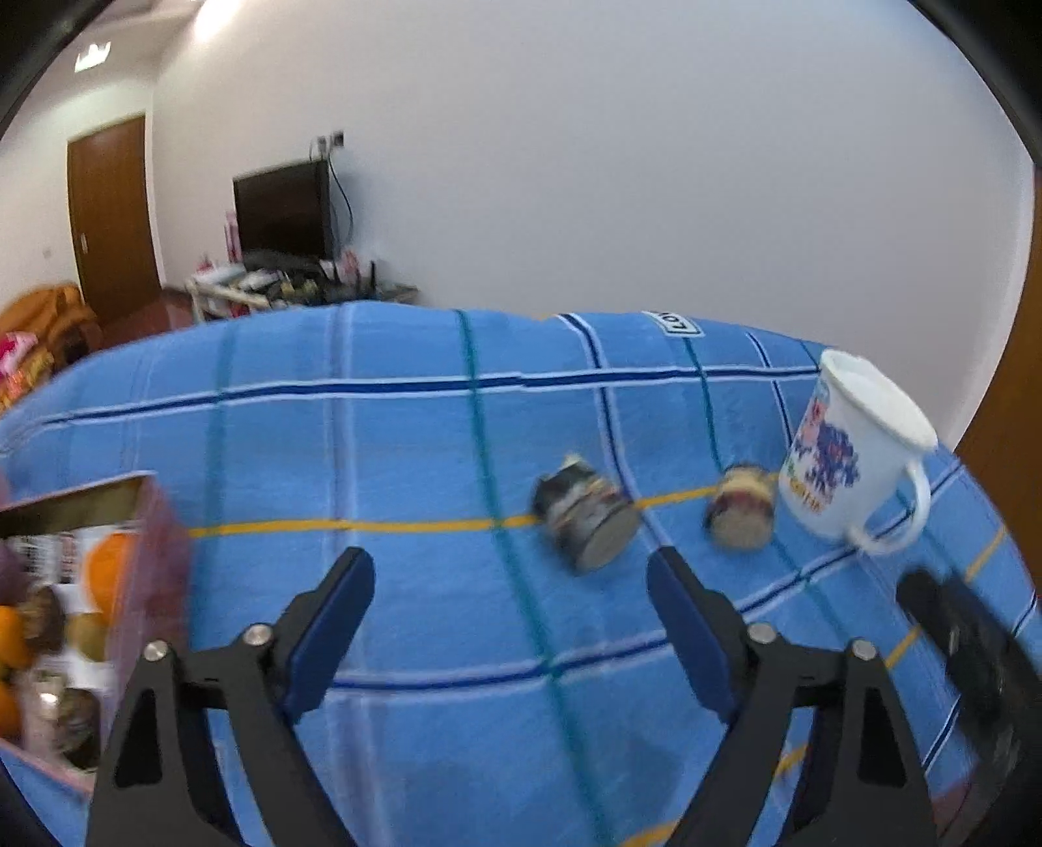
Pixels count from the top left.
Prompt: If the arms must not cross, with one working from the image's left and the other from its right, which object goes to the right arm, the mug or the dark jar? Format: JSON
Response: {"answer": "the mug"}

Prompt: After a quarter turn to the left, which edge would the mug be closer to, the top or bottom? Format: JSON
Response: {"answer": "top"}

